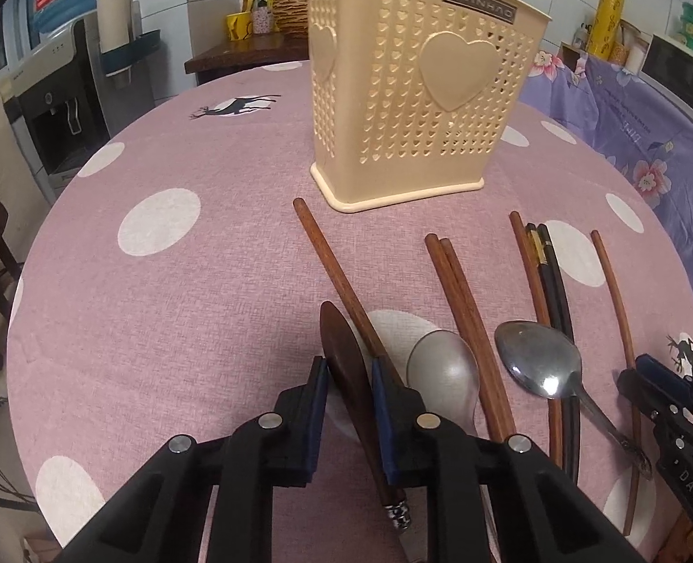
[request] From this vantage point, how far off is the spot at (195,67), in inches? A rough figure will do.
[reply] The camera is 22 inches from the spot at (195,67).
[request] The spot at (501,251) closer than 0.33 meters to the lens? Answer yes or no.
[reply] Yes.
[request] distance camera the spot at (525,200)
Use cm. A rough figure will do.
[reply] Maybe 22 centimeters.
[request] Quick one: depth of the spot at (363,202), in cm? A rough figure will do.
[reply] Maybe 19 centimeters.
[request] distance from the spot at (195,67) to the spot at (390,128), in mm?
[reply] That's roughly 751 millimeters.
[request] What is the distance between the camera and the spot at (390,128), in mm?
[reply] Somewhere near 149 millimeters.
